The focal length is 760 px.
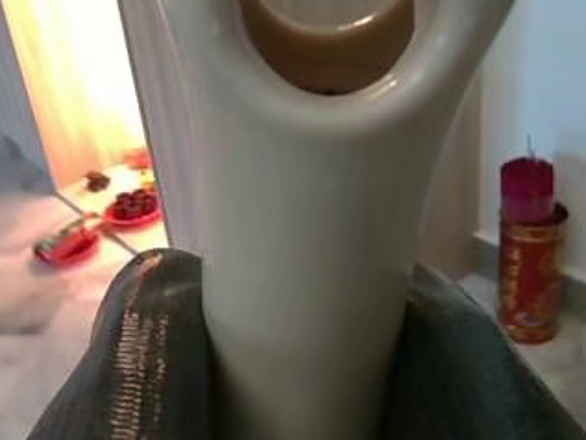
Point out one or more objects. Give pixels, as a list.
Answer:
- cream broom handle (329, 126)

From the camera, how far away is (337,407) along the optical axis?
7.6cm

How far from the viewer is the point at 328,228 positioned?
6.5 centimetres

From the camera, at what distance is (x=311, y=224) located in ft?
0.21

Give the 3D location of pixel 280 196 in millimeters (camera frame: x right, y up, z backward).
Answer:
(-1, 2, -64)

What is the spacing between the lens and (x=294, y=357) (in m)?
0.07

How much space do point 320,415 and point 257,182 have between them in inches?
1.04

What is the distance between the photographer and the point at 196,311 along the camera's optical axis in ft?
0.24

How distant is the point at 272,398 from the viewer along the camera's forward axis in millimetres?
74

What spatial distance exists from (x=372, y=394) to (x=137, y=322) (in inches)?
1.02

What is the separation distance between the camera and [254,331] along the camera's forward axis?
0.07 metres

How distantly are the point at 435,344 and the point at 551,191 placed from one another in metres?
1.09

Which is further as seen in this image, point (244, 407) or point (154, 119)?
point (154, 119)

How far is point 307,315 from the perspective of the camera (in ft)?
0.23

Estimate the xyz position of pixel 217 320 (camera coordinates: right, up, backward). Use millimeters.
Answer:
(-7, -10, -72)
